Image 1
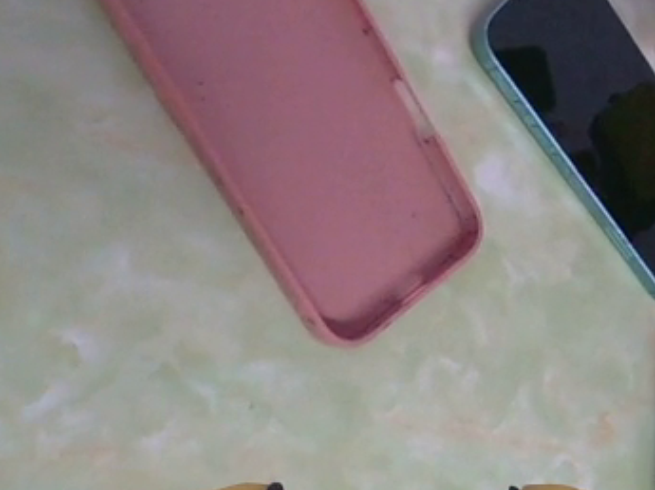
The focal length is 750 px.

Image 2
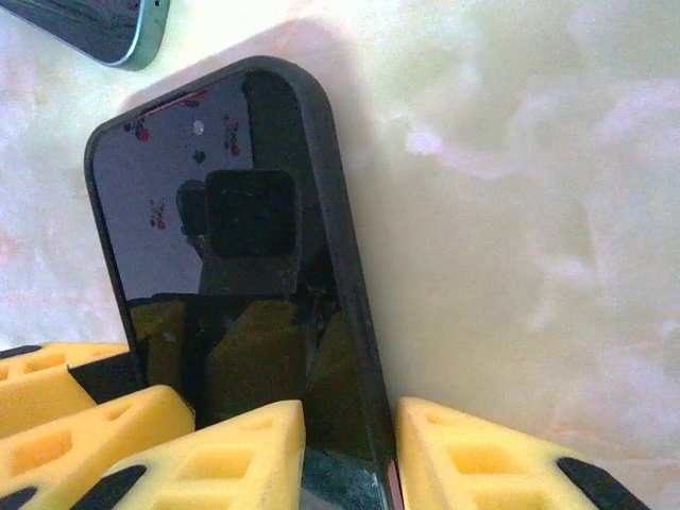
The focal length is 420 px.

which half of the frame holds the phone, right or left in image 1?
Right
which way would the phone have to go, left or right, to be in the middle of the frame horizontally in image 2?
Right
